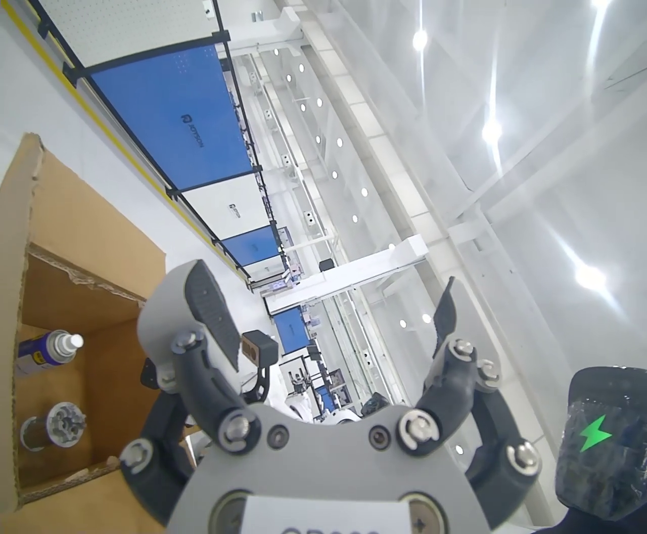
Find the distance between the spot at x=240, y=302 and the camera. (in meters) 4.48 m
Tell me: the spot at x=145, y=186 or the spot at x=446, y=270, which is nearer the camera? the spot at x=145, y=186
I'm wondering how far the spot at x=218, y=437 is from the spot at x=446, y=270. (in meters) 5.67 m
